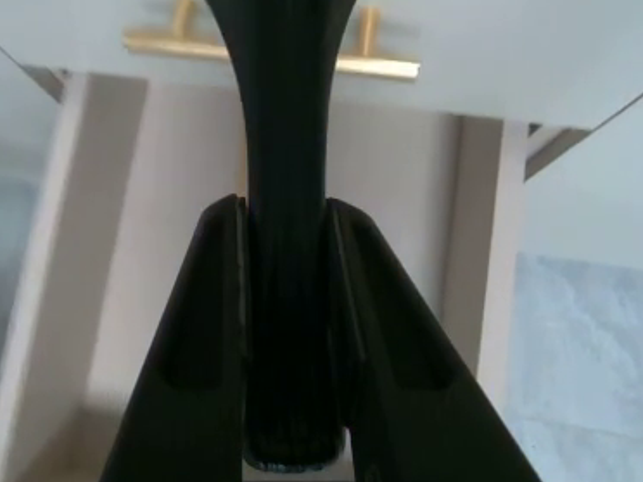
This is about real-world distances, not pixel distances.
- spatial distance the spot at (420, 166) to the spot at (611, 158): 7.1in
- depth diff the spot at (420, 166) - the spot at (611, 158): 4.9in
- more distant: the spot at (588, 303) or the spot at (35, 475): the spot at (588, 303)
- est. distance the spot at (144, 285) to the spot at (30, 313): 6.5in
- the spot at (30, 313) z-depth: 16.1in
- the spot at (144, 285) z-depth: 22.4in
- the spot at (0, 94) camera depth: 17.0in
